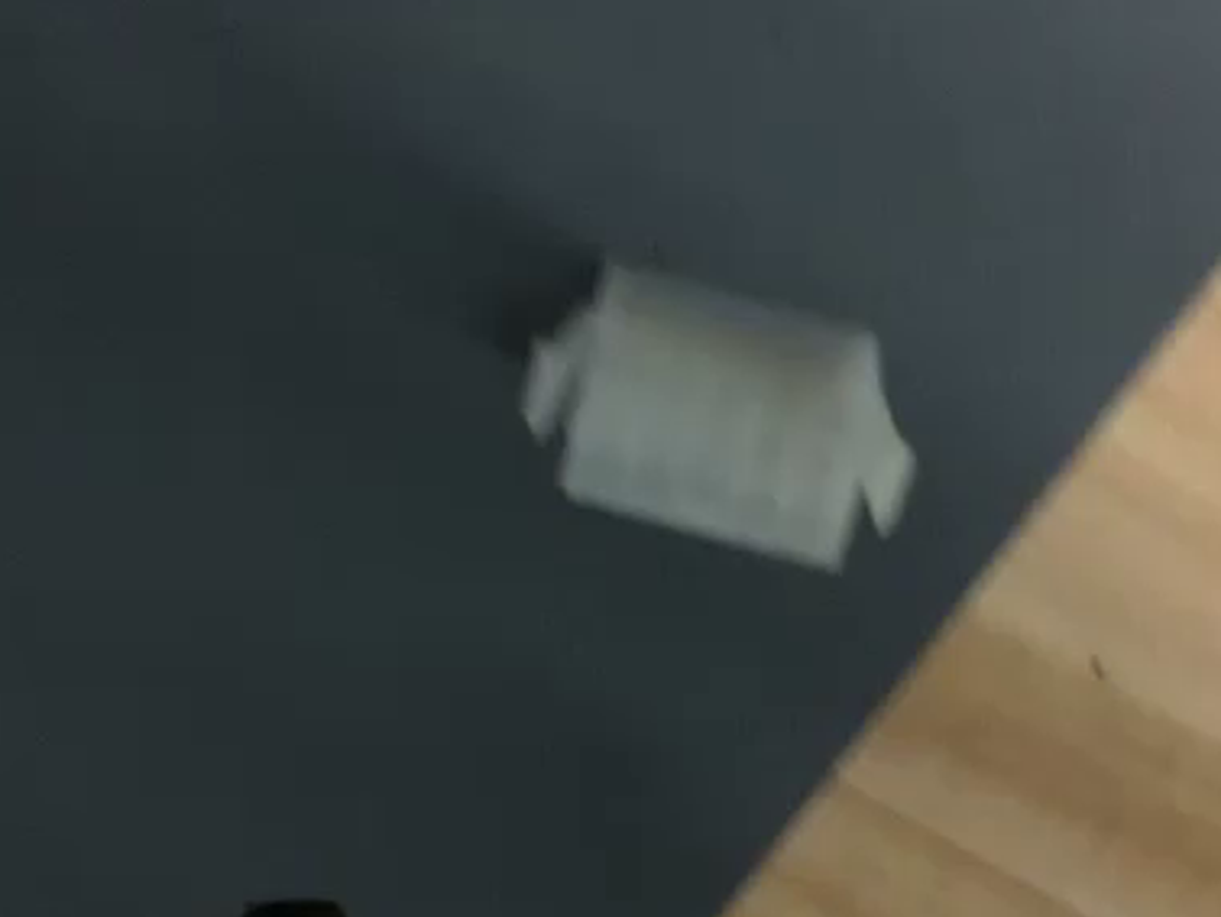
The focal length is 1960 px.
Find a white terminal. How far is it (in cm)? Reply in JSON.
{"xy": [717, 413], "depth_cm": 16.3}
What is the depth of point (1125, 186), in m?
0.171
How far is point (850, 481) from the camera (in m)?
0.161
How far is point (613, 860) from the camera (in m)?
0.203
